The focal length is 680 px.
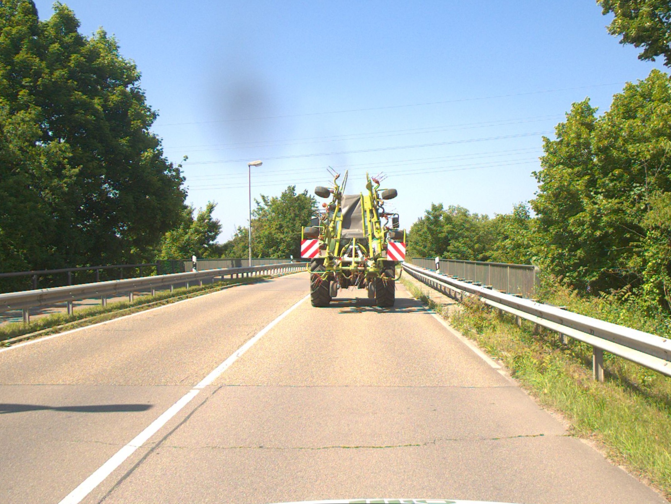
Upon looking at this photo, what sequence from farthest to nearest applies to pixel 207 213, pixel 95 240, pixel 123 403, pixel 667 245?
1. pixel 207 213
2. pixel 95 240
3. pixel 667 245
4. pixel 123 403

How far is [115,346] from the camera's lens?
10.4 metres

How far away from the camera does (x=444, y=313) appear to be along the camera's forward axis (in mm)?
15488

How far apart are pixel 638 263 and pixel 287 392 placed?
12.4 m

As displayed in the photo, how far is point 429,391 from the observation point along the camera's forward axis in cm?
709

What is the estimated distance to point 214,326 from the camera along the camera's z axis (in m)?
13.2

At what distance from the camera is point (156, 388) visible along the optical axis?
7318mm

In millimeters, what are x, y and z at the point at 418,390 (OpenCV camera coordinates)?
(882, 1398, 7132)

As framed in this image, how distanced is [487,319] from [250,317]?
5510mm

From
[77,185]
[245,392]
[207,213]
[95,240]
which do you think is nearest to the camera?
[245,392]

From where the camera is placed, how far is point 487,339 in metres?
10.6

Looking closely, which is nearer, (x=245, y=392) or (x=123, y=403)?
(x=123, y=403)

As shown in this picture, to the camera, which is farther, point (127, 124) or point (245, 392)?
point (127, 124)

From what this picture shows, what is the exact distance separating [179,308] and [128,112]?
1519 centimetres

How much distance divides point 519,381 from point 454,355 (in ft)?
6.27

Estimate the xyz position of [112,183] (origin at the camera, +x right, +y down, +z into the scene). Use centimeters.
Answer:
(-990, -289, 3060)

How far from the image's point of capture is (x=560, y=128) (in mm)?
18617

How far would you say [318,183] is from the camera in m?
16.8

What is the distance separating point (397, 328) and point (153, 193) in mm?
20963

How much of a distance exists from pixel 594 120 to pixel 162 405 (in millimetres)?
15556

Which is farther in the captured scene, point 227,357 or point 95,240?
point 95,240

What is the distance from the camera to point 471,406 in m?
6.48

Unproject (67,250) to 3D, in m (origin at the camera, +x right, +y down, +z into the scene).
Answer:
(-10.39, -0.07, 26.80)
